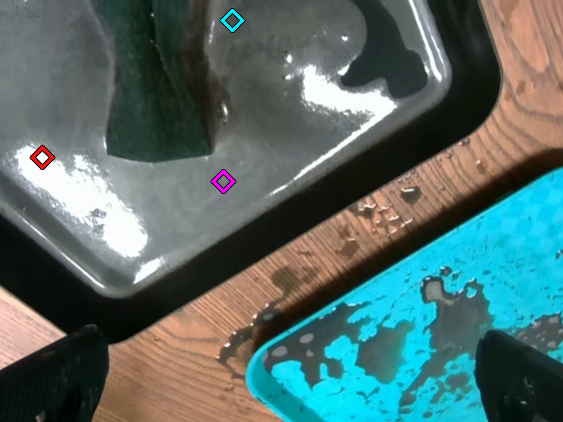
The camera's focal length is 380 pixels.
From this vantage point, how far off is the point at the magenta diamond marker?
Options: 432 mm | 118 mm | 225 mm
225 mm
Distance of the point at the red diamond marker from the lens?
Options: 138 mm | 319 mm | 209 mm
209 mm
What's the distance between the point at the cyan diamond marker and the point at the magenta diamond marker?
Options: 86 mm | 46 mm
86 mm
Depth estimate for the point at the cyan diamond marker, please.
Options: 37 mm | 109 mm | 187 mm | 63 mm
187 mm
